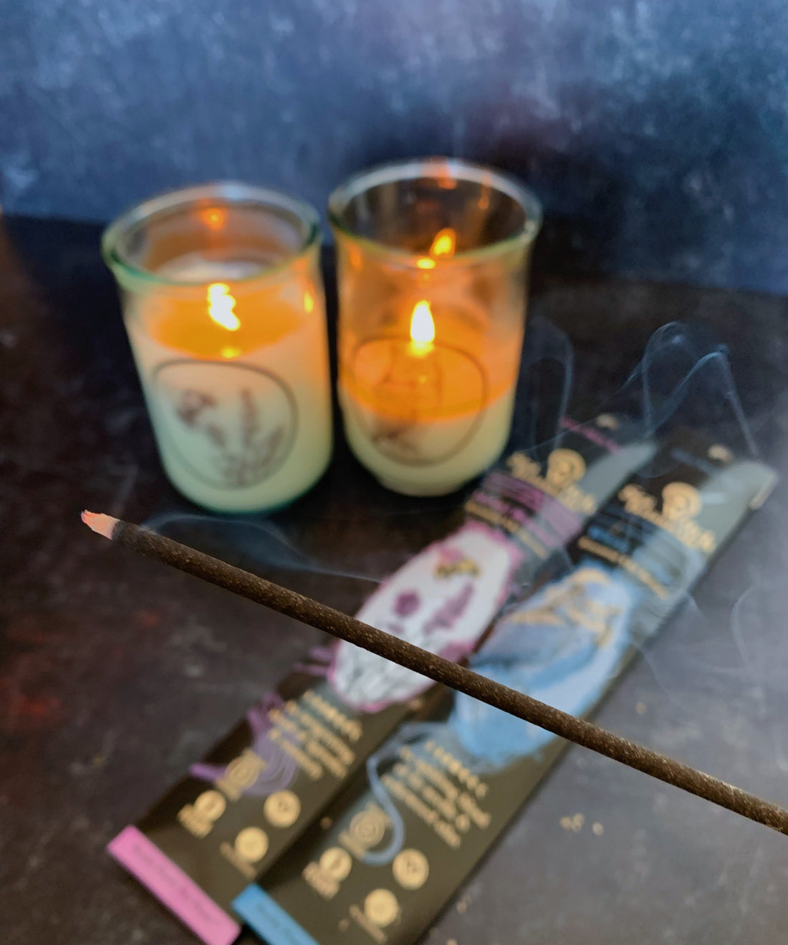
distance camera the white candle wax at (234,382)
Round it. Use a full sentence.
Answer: Along the camera's viewing axis, the white candle wax at (234,382) is 13 inches out.
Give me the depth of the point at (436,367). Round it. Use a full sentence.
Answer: The range from the camera to the point at (436,367) is 14 inches.
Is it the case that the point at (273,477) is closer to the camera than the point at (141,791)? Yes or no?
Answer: no
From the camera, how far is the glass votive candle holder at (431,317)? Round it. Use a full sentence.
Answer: The glass votive candle holder at (431,317) appears at a camera distance of 14 inches.
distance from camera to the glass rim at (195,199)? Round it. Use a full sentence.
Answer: The photo places the glass rim at (195,199) at a depth of 15 inches.
